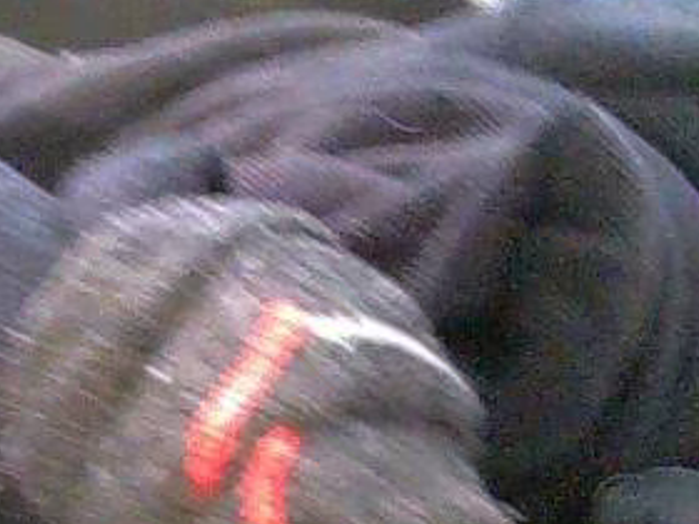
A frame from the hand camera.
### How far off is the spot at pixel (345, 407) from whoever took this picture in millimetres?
I'd say 79mm.

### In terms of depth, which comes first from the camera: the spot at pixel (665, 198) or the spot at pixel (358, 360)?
Going with the spot at pixel (358, 360).

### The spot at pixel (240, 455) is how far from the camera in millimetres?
About 77mm from the camera.

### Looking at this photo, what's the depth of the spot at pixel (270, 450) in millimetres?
That's 77mm.

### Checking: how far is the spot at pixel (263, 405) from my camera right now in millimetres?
79mm.

